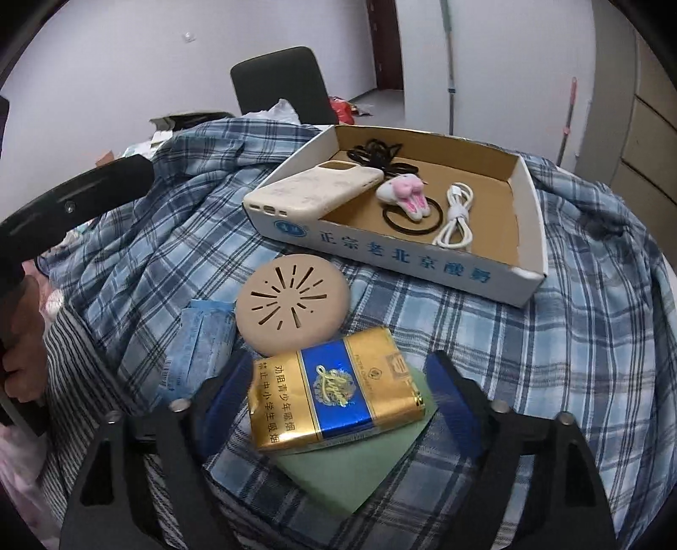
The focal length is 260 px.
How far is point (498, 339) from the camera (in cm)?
14.9
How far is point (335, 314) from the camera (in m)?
0.16
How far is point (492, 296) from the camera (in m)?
0.16
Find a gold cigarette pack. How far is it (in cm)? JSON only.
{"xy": [351, 388], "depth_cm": 12.2}
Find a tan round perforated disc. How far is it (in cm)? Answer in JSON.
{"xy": [295, 300], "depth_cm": 17.4}
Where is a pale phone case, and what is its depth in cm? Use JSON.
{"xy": [306, 195], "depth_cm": 18.7}
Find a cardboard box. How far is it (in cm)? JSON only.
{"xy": [508, 266], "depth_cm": 13.5}
